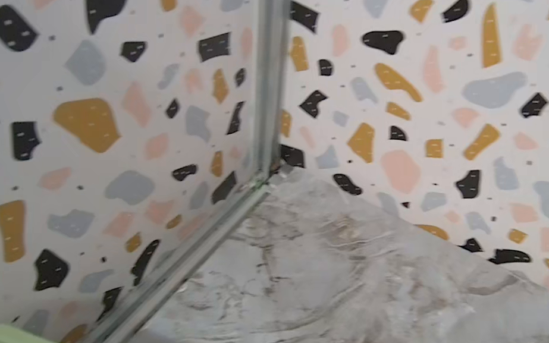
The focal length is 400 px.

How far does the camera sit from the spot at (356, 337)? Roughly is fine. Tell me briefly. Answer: About 0.40 m from the camera.
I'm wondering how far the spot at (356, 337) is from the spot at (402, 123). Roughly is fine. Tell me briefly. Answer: I'd say 0.26 m.
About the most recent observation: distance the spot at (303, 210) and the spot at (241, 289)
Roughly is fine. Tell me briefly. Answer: Looks like 0.14 m.
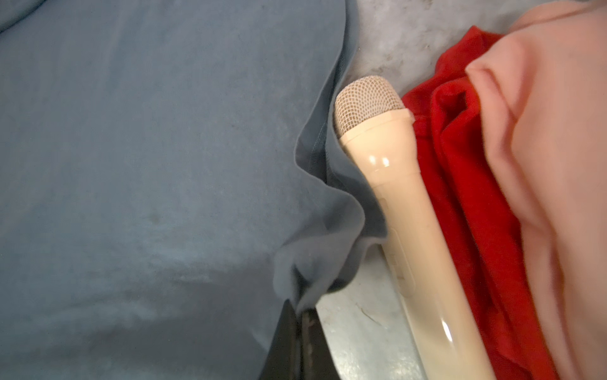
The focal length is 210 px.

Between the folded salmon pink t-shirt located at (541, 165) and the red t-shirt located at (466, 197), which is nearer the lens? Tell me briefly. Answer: The closer one is the folded salmon pink t-shirt.
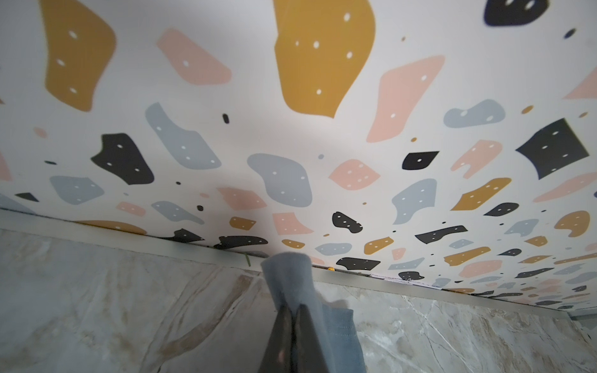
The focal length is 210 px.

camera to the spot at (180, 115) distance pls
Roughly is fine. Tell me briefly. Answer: Approximately 0.11 m.
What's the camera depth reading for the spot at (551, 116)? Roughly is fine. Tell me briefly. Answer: The spot at (551, 116) sits about 0.11 m away.
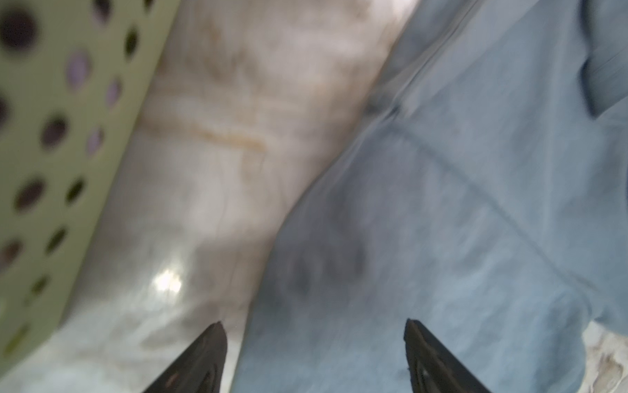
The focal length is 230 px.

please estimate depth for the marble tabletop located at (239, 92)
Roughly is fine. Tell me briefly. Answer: Maybe 0.10 m.
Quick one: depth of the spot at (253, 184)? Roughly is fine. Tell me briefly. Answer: The camera is 0.10 m from the spot at (253, 184).
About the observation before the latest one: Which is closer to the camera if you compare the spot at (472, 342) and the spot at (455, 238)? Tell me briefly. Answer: The spot at (455, 238), by the look of it.
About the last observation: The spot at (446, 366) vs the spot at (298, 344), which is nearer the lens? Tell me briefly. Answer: Should be the spot at (446, 366).
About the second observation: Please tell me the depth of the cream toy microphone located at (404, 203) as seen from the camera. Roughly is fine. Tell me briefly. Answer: 0.12 m.
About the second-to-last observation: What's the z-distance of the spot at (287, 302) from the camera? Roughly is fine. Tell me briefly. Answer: Estimated at 0.09 m.
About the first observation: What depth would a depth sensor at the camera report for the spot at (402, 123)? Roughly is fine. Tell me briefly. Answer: Somewhere near 0.50 m.
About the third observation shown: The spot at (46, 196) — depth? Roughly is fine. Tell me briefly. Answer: Roughly 0.15 m from the viewpoint.
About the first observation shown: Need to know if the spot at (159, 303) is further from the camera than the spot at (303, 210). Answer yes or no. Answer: no
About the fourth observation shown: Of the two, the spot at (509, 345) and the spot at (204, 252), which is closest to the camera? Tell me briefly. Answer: The spot at (204, 252), by the look of it.
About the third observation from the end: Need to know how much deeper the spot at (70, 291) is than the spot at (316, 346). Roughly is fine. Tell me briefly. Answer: 0.13 m, approximately.
